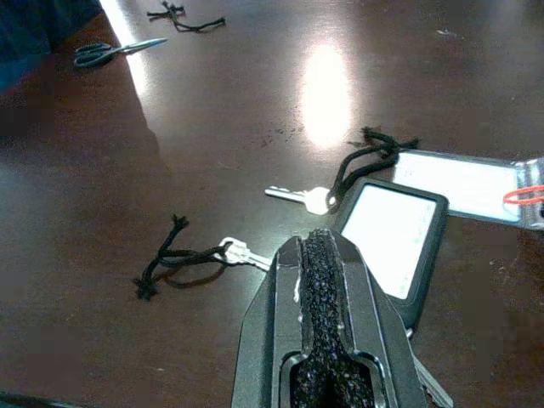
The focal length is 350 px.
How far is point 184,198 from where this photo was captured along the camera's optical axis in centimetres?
27.3

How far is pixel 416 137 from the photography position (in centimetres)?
28.3

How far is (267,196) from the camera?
26.1cm

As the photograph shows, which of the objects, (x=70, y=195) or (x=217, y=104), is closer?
(x=70, y=195)

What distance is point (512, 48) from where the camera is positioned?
1.160 feet

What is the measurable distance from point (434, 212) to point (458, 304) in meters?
0.061

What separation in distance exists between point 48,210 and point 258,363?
0.951 feet

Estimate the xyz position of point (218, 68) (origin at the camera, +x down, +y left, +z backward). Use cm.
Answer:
(-16.3, 6.9, -41.9)

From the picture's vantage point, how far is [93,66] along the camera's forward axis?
47.3 centimetres

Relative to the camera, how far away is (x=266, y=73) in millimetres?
394

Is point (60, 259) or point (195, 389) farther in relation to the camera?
point (60, 259)

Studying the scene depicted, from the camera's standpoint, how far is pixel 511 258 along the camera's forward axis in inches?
8.01

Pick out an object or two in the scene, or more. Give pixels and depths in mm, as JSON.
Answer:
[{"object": "black-framed card holder", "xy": [393, 242], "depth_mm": 211}]

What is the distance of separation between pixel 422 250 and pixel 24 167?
1.178ft

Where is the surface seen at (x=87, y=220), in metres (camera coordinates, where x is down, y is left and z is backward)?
(0.014, 0.147, -0.272)

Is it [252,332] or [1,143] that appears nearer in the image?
[252,332]

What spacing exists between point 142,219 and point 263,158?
10.8 centimetres

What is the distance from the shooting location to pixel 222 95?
0.373 meters
